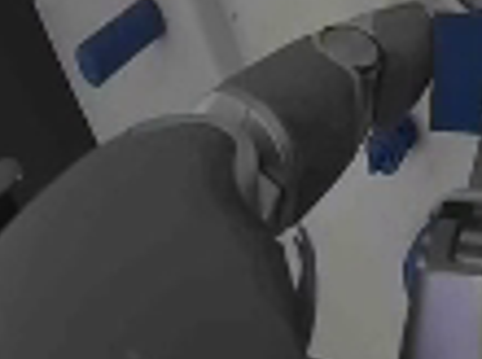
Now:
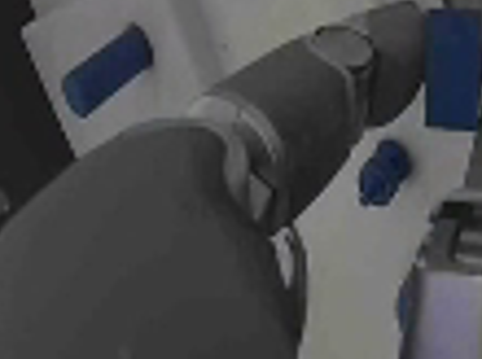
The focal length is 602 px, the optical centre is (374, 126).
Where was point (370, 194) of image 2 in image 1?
[379, 164]
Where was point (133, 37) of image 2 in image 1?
[145, 7]
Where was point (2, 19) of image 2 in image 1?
out of view
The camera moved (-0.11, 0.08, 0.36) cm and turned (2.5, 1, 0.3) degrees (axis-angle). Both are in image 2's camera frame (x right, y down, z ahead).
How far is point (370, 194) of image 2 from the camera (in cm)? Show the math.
Match in image 1: (379, 164)
Lens distortion: too large to triangulate
Depth ≈ 20.2 cm
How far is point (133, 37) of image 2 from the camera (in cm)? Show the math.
Match in image 1: (145, 7)
Lens distortion: too large to triangulate
Depth ≈ 23.8 cm
